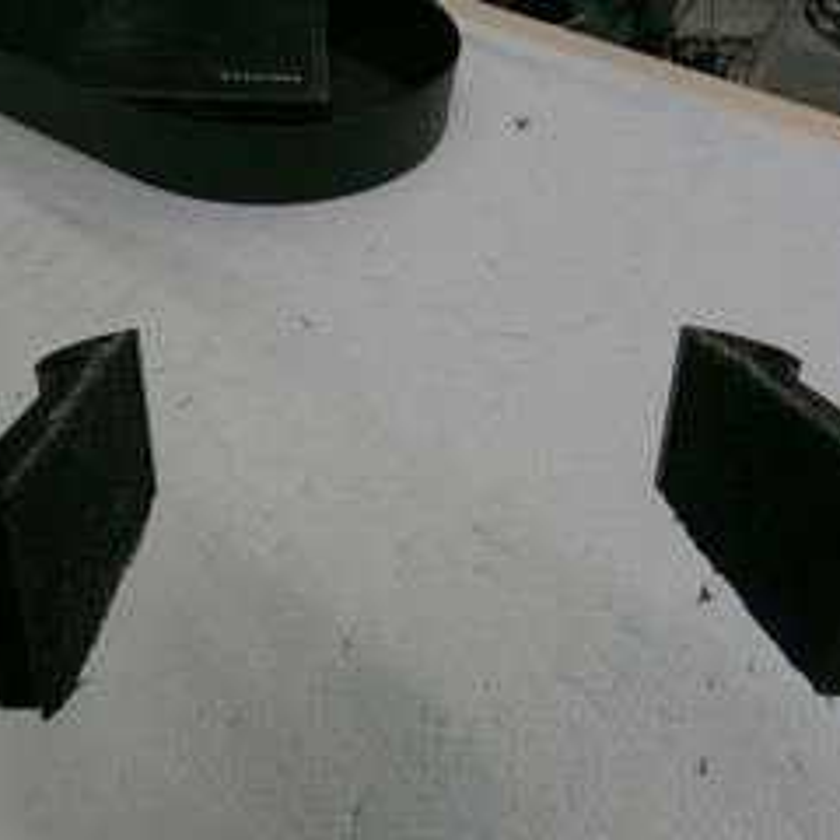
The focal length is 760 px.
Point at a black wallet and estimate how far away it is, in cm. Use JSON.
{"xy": [225, 57], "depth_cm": 30.7}
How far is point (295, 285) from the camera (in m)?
0.239
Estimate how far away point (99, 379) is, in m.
0.095
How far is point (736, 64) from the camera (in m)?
1.729
